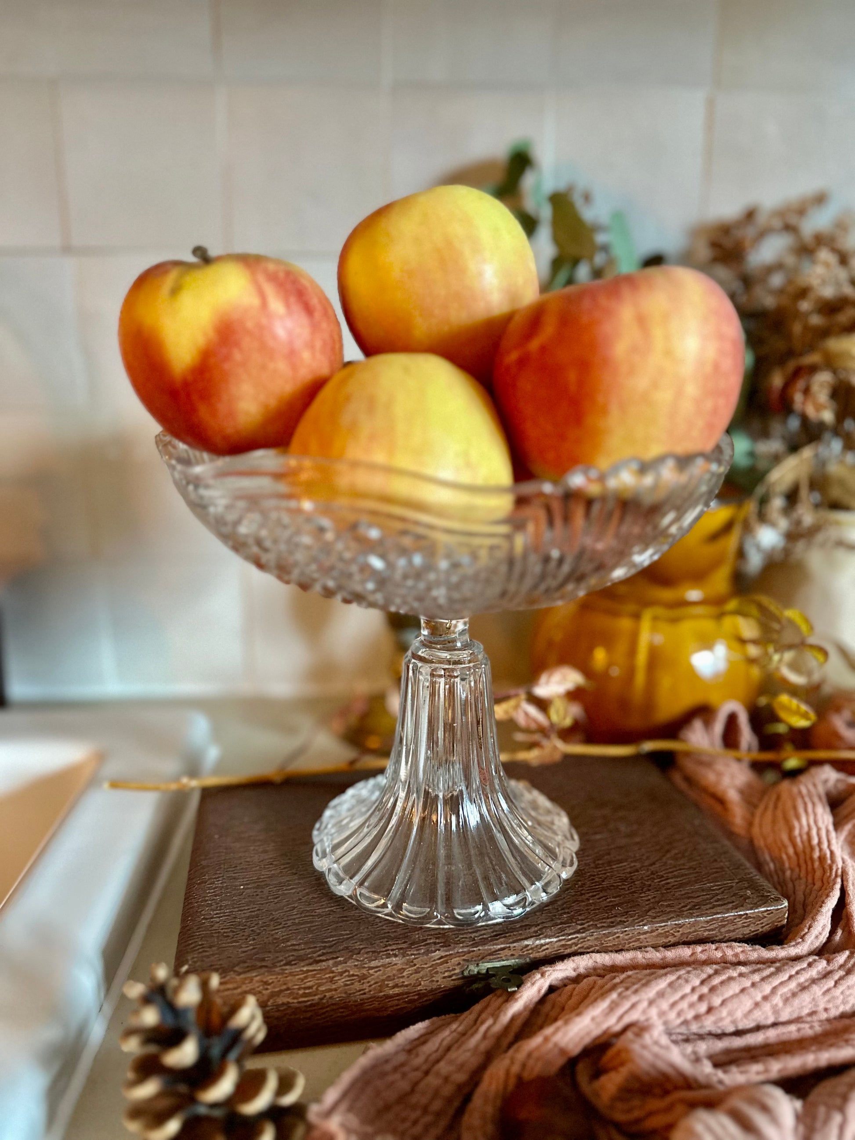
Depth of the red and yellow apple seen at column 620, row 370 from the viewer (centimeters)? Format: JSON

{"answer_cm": 36.5}

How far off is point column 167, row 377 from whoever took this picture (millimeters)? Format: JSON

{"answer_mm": 396}

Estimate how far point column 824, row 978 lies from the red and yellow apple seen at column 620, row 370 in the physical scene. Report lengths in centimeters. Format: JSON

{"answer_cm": 21.9}

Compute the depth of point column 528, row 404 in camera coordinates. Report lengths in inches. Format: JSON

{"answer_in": 14.9}

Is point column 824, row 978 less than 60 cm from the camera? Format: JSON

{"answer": true}

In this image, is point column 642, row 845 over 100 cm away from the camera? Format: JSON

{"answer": false}

